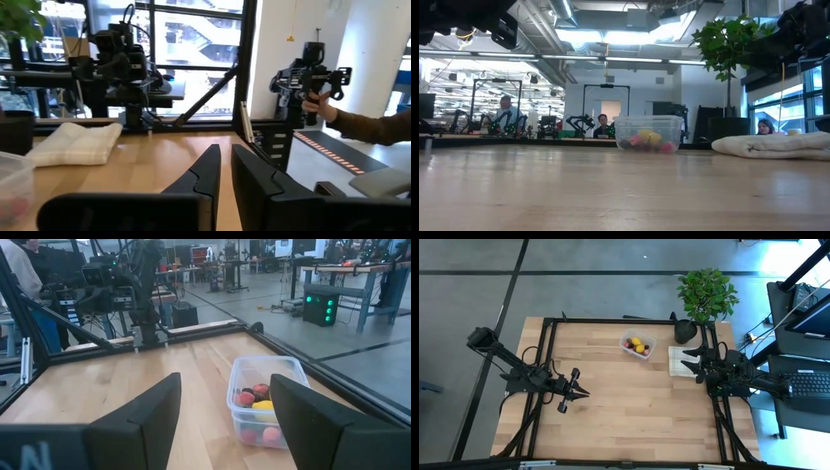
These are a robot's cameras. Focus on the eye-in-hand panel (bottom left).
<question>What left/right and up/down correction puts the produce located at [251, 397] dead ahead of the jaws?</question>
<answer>right: 75 mm / down: 160 mm</answer>
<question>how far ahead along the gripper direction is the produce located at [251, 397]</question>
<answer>243 mm</answer>
